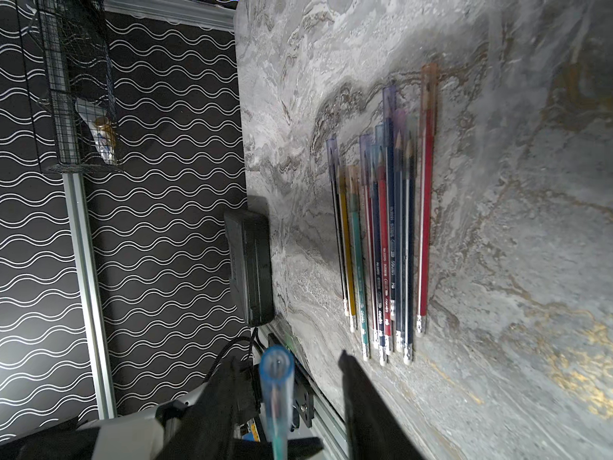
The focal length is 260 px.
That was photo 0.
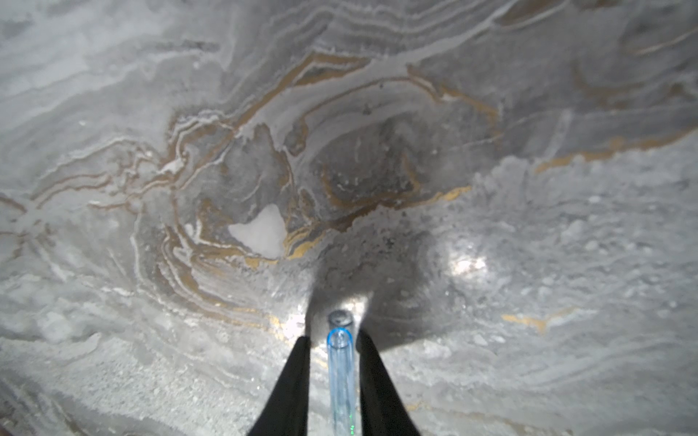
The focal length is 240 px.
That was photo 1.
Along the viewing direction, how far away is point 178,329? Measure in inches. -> 4.2
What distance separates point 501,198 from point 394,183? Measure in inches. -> 1.2
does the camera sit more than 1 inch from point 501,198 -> Yes
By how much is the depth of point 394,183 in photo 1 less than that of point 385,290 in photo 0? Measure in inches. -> 6.9
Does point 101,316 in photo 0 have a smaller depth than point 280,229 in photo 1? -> No
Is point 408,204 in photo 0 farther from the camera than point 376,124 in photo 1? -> Yes
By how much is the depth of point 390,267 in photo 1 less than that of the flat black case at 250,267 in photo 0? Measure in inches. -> 18.0
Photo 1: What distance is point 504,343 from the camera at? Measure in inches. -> 3.4
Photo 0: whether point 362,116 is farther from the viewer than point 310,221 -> No
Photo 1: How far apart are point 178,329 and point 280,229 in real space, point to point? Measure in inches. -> 2.8
